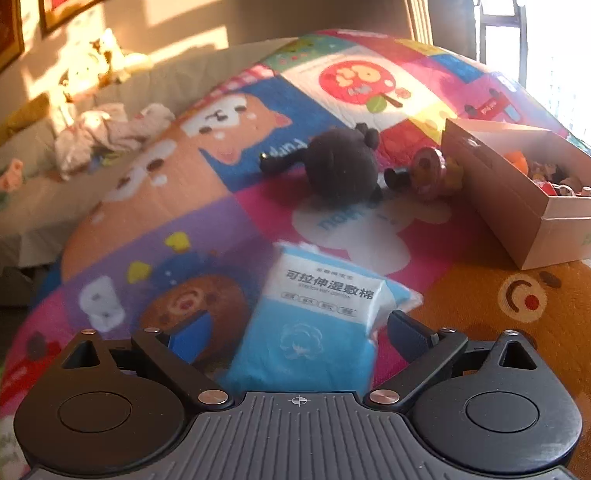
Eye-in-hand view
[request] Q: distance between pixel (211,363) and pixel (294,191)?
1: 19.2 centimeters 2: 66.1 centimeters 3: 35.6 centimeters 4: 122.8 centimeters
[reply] 1
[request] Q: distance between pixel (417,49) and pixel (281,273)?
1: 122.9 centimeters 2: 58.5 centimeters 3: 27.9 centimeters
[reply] 2
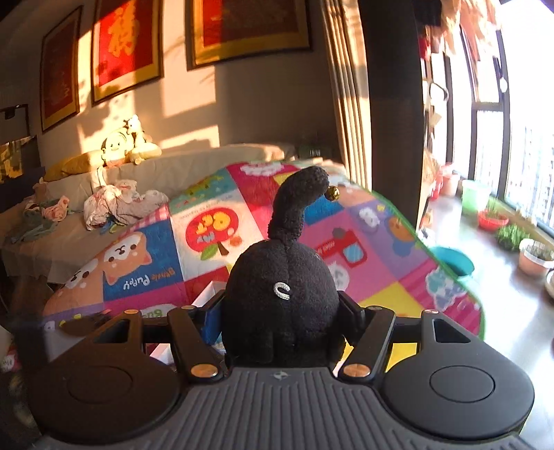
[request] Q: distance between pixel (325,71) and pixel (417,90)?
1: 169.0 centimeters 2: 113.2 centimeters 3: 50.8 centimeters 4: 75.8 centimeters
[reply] 3
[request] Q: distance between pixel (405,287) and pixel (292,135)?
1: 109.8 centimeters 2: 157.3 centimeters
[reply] 1
